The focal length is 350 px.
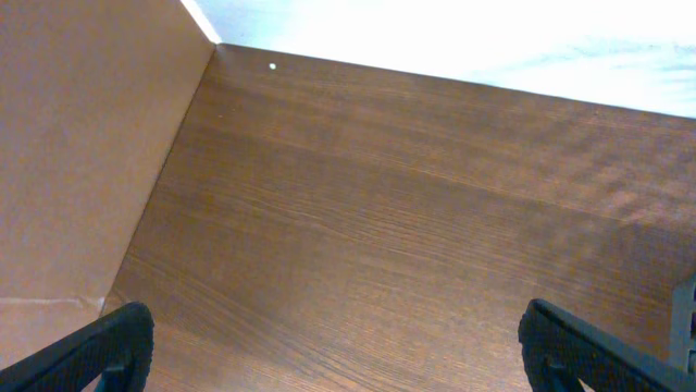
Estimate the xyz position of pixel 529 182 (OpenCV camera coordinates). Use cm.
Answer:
(22.4, -1.8, 43.8)

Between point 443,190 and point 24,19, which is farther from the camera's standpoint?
point 443,190

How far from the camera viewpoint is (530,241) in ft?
1.373

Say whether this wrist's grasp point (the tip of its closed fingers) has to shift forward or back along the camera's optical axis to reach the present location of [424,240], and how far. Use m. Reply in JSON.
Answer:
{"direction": "forward", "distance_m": 0.342}

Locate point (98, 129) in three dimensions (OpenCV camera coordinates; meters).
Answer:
(-0.294, -0.079, 0.410)

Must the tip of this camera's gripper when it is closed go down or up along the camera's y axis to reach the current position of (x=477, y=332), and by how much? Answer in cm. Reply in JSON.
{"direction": "down", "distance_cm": 12.1}

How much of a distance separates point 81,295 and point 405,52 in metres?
0.520

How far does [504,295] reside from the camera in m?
0.406

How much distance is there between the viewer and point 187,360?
43.9 centimetres

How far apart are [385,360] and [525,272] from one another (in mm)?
192

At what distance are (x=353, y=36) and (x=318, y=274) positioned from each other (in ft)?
1.036

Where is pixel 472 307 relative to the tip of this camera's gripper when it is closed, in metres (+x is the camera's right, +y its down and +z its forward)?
(0.144, 0.095, 0.313)

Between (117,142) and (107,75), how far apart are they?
80mm

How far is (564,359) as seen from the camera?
74mm

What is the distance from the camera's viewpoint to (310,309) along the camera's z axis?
0.435 meters

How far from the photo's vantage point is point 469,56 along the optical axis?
1.453 ft

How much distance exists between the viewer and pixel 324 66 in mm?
531

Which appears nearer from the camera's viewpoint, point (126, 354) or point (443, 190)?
point (126, 354)

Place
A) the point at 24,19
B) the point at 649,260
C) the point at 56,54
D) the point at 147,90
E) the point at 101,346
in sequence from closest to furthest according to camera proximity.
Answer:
the point at 101,346 < the point at 24,19 < the point at 56,54 < the point at 649,260 < the point at 147,90

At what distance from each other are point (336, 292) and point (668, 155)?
1.428 ft

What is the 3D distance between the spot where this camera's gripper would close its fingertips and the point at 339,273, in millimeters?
352

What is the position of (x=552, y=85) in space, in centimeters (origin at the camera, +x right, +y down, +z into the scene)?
(26.0, -14.2, 44.7)

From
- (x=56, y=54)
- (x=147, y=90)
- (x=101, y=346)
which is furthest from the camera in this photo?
(x=147, y=90)

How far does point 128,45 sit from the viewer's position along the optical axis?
42.4cm

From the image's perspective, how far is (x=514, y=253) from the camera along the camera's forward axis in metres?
0.417

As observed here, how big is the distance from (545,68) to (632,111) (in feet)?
0.436
